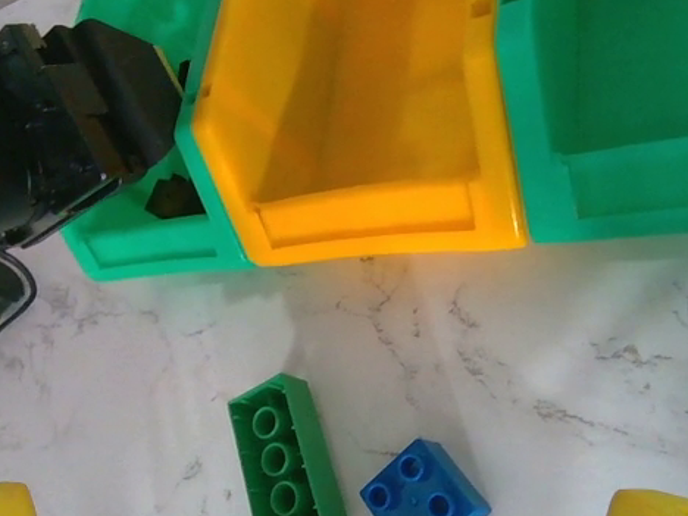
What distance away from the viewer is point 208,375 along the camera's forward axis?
0.291 m

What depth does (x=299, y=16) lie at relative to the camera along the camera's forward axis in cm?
28.6

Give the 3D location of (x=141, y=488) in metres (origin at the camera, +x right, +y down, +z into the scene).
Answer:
(-0.104, 0.119, 0.287)

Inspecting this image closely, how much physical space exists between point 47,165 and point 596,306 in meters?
0.204

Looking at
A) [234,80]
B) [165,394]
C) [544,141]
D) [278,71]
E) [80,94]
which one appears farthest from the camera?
[165,394]

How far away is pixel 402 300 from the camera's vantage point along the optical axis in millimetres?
250

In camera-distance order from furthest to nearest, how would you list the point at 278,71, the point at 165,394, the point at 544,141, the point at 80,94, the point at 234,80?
the point at 165,394 → the point at 278,71 → the point at 234,80 → the point at 80,94 → the point at 544,141

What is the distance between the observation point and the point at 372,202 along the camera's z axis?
21.9cm

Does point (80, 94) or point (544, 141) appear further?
point (80, 94)

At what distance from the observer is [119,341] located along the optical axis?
1.100 feet

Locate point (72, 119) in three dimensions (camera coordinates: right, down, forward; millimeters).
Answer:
(-93, -47, 196)

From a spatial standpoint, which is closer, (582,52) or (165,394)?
(582,52)

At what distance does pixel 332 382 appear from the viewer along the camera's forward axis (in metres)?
0.252

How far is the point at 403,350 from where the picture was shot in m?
0.241

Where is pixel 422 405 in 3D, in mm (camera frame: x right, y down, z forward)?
(31, 58, 228)

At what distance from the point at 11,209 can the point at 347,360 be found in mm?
145

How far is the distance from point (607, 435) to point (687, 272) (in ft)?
0.200

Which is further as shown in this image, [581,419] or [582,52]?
[582,52]

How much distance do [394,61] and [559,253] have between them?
13.3 centimetres

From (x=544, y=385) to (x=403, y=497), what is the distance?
0.211 feet

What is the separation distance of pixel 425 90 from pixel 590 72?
0.073 meters

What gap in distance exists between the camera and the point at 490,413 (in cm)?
21.4

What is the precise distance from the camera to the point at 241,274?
303 millimetres
